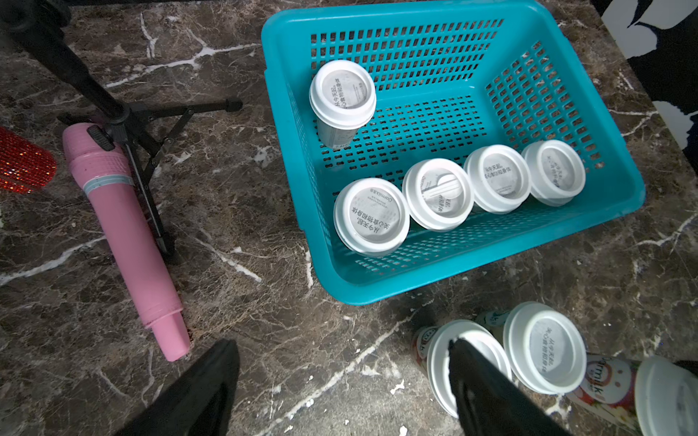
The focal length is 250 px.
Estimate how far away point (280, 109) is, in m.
0.208
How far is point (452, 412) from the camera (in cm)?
19.4
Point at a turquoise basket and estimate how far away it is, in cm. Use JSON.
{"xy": [481, 79], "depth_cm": 37.1}
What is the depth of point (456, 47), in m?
0.321
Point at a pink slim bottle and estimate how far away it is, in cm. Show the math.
Location: (100, 170)
Opposite edges: (79, 123), (187, 352)
Size in pixels = √((187 - 79)² + (352 - 123)²) = 253 px
Physical size ≈ 23.0 cm
Distance = focal length · physical size / size in pixels = 250 · 23.0 / 253 = 22.7 cm
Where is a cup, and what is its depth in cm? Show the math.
Location: (343, 88)
Opposite edges: (313, 110), (375, 94)
Size in pixels = √((375 - 313)² + (110 - 94)²) = 64 px
Physical size ≈ 6.6 cm
Distance = focal length · physical size / size in pixels = 250 · 6.6 / 64 = 25.8 cm
